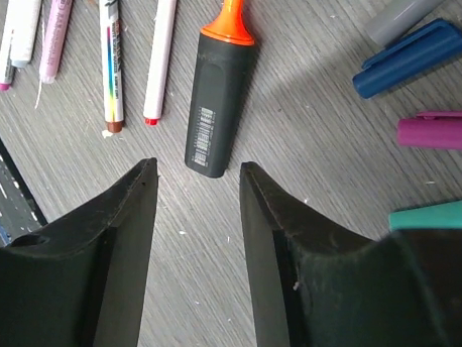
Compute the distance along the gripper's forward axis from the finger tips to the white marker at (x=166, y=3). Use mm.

92 millimeters.

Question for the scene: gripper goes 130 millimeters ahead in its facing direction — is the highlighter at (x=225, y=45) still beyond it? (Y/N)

N.

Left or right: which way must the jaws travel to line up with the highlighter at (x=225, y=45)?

Right.

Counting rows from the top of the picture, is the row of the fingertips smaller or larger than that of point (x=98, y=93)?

Larger.

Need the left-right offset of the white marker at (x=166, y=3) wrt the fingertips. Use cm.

1.6 centimeters to the left.

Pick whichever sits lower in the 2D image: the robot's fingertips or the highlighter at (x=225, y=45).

The robot's fingertips.

